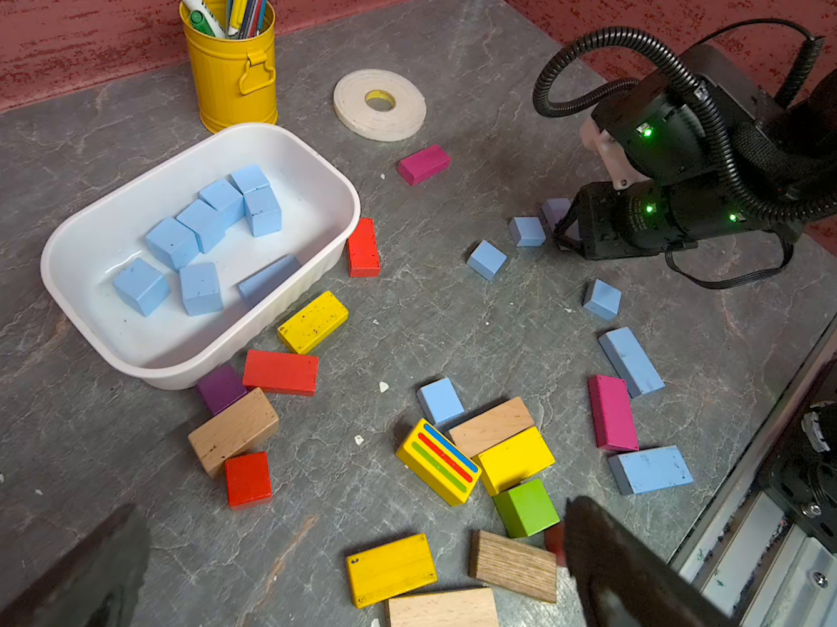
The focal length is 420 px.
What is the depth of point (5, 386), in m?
0.329
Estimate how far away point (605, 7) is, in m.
0.674
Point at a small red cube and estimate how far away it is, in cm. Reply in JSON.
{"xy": [246, 470], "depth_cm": 29.7}
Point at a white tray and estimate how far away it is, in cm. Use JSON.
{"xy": [167, 348], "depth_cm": 36.0}
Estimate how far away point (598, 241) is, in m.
0.385
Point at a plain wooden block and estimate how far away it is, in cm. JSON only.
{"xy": [438, 617], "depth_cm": 28.4}
